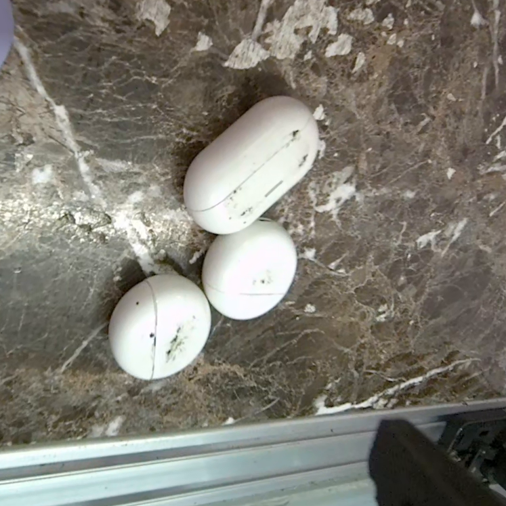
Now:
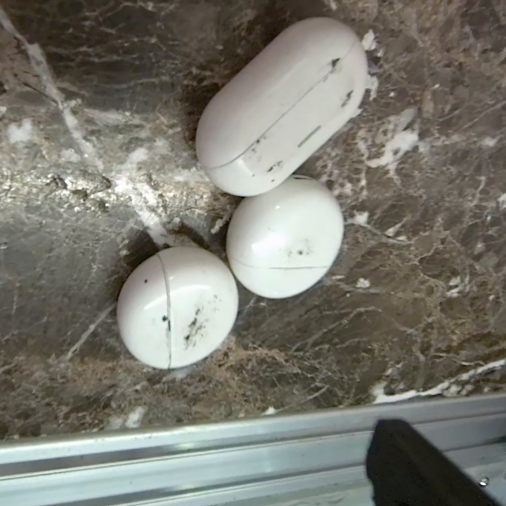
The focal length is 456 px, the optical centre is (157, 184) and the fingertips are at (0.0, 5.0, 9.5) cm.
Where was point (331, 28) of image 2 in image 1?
[293, 105]
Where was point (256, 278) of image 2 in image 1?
[226, 302]
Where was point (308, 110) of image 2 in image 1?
[274, 169]
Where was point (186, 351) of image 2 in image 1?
[167, 364]
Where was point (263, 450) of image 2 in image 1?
[222, 457]
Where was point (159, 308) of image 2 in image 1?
[148, 326]
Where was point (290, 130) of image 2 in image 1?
[260, 183]
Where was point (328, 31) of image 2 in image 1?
[290, 108]
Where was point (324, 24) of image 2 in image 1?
[287, 101]
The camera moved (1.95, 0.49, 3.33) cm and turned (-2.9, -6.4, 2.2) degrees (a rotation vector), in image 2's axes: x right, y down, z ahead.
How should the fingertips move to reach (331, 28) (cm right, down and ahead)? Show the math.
Match in image 1: (293, 105)
Lens distortion: small, but non-square pixels can throw off triangulation
Depth ≈ 14.8 cm
Right of the camera ≈ 5.7 cm
Down from the camera ≈ -4.8 cm
From the fingertips = (right, down, depth) − fingertips = (5.7, -4.8, 14.8) − (0.0, 5.0, 9.5) = (5.7, -9.8, 5.3) cm
Between the fingers? no
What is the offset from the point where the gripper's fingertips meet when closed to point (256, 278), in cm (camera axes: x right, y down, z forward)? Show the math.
Match in image 1: (226, 302)
Lens distortion: small
Corrected for the turn = (226, 302) rotated by (2.9, 6.4, -2.2) degrees = (282, 276)
Disparity in x = 282 − 256 = 26 px
Pixels from centre = 282 − 157 = 125 px
Depth = (focal length × move right − pixels from centre × move ahead) ÷ disparity = (456 × 1.95 − 125 × 3.33) ÷ 26 = (889.2 − 416.25) ÷ 26 = 472.95 ÷ 26 = 18.2 cm
Right of the camera ≈ 4.0 cm
Down from the camera ≈ 3.5 cm
From the fingertips = (right, down, depth) − fingertips = (4.0, 3.5, 18.2) − (0.0, 5.0, 9.5) = (4.0, -1.5, 8.7) cm
Between the fingers? no
